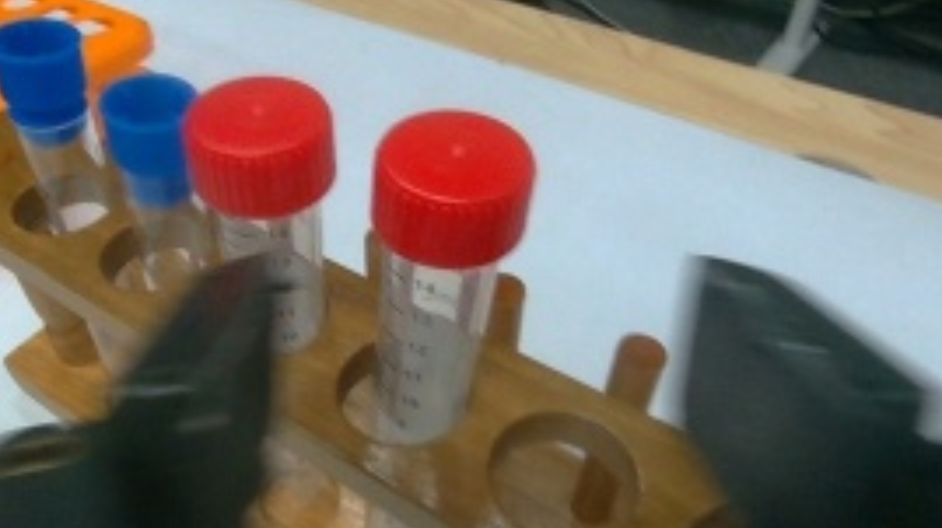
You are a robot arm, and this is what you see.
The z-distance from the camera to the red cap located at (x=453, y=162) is 3.7 in.
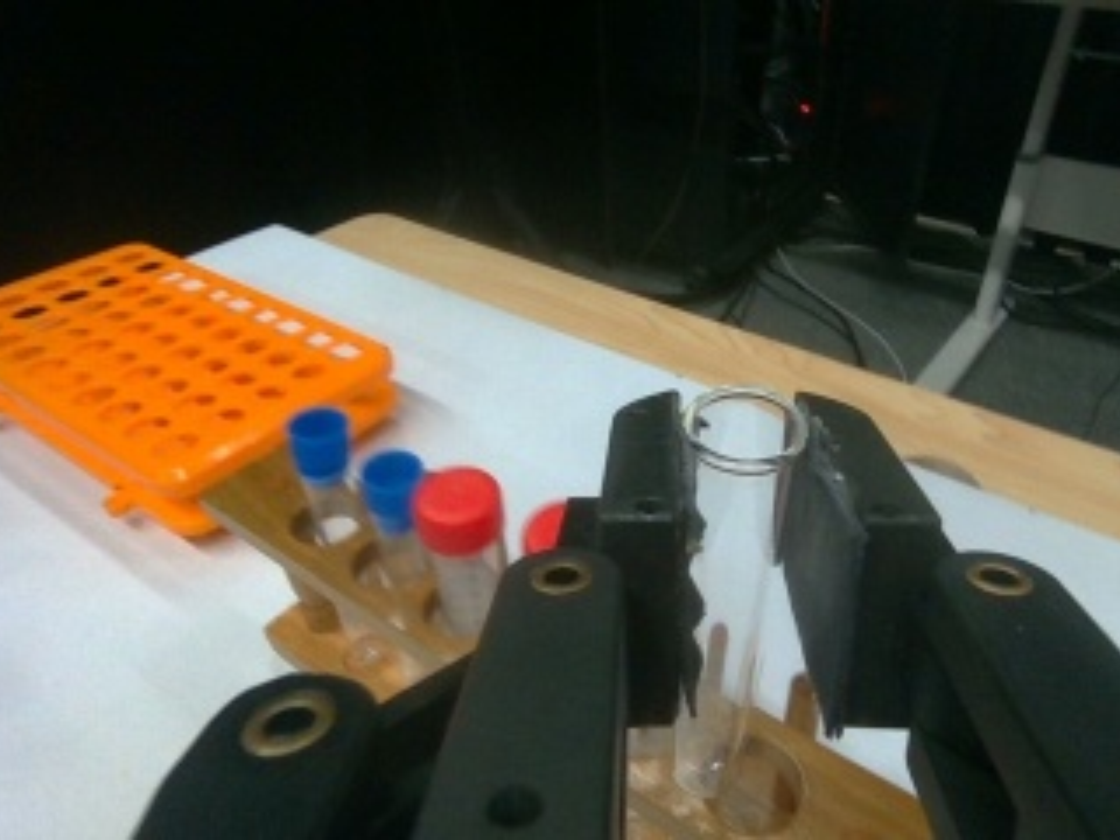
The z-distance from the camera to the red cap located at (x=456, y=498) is 7.0 in.
